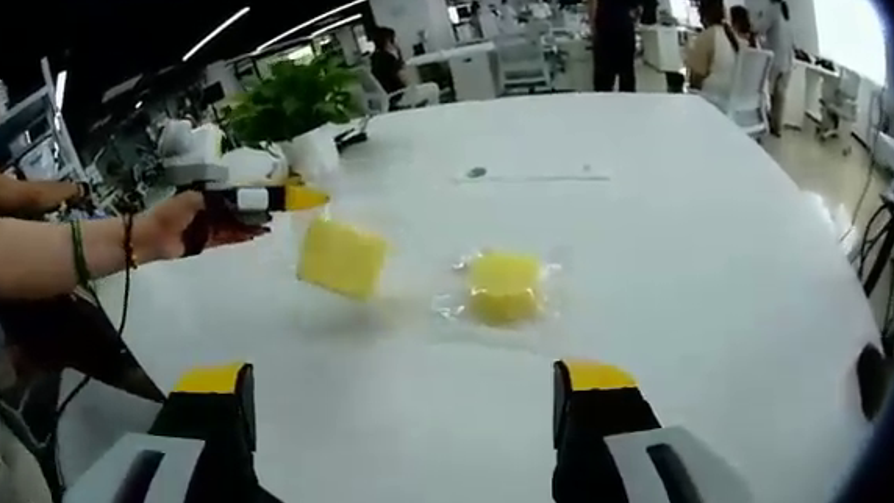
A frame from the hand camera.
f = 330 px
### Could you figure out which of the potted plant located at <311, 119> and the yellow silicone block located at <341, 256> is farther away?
The potted plant

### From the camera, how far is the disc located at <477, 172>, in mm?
~630 mm

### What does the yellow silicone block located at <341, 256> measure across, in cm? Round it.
~9 cm

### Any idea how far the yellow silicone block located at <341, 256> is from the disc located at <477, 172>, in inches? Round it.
~15 in

